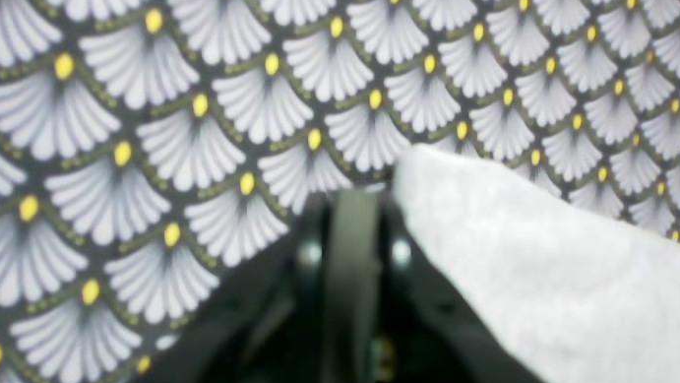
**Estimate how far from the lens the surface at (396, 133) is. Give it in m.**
0.198

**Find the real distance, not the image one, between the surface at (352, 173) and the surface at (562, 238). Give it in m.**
0.076

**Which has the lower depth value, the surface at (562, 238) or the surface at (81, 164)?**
surface at (81, 164)

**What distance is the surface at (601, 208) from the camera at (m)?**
0.241

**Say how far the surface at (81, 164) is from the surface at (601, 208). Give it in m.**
0.210

